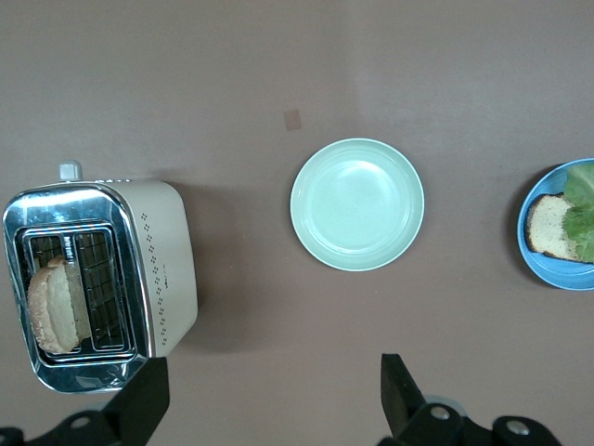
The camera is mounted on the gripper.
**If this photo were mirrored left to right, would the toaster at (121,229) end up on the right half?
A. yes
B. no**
A

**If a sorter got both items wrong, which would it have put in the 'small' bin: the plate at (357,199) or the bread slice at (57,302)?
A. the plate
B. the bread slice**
A

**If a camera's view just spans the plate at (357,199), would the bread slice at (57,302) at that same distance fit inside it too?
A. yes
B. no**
A

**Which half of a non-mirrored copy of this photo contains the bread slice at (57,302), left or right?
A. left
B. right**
A

